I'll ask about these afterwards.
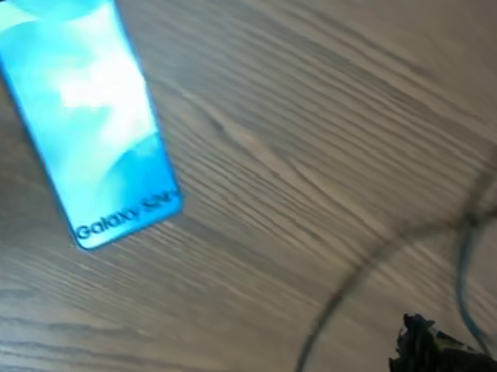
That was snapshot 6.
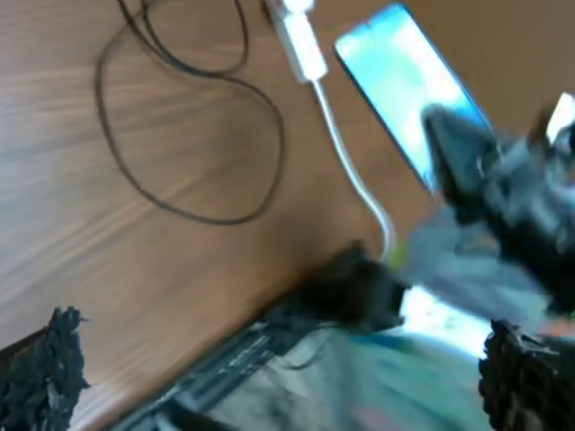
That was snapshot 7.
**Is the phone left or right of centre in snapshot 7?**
Right.

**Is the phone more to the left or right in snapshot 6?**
Left.

